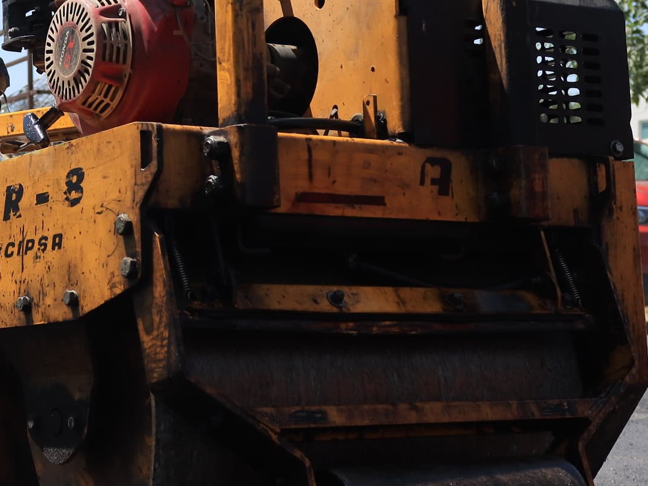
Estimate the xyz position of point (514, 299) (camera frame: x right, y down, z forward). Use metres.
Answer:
(0.37, 0.11, 2.98)

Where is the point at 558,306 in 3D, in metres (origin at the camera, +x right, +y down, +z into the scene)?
(0.45, 0.12, 3.00)

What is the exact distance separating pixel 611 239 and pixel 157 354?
1.09 meters

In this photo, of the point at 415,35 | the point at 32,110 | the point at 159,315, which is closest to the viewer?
the point at 159,315

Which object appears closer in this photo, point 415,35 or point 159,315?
point 159,315

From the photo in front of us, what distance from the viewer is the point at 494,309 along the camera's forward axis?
292 cm

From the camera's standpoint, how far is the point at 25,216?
2840 millimetres

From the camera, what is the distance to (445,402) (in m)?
2.72

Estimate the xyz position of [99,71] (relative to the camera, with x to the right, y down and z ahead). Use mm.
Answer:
(-456, -349, 2955)

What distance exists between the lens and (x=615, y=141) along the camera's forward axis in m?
3.12

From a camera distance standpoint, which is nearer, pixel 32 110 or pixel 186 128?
pixel 186 128

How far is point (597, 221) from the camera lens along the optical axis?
10.1 ft

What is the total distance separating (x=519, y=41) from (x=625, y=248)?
0.48 meters

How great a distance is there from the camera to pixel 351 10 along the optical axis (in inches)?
118

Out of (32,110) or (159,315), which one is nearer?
(159,315)

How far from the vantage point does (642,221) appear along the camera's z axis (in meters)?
12.2

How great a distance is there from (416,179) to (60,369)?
79cm

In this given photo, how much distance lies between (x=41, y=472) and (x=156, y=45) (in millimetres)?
931

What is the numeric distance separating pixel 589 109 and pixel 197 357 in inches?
41.8

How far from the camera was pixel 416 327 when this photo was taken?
2.76m

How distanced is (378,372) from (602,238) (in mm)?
613

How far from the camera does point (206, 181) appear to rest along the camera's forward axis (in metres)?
2.59

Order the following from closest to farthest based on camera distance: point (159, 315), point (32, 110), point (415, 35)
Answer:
1. point (159, 315)
2. point (415, 35)
3. point (32, 110)
